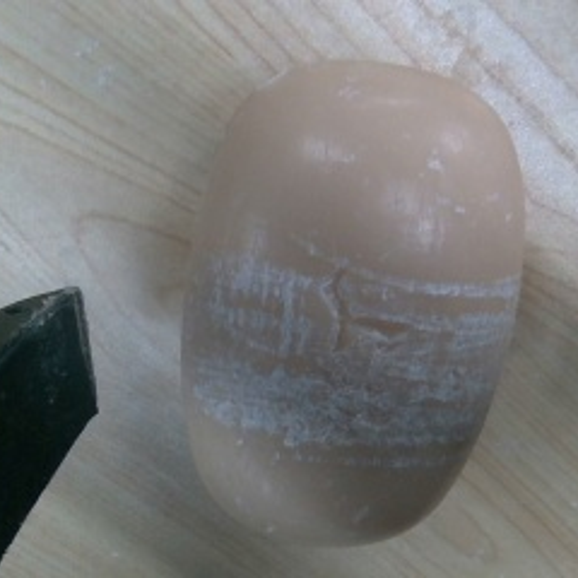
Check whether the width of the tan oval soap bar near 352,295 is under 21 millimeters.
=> no
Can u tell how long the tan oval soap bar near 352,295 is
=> 74 millimeters
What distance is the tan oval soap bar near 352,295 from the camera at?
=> 73 millimeters
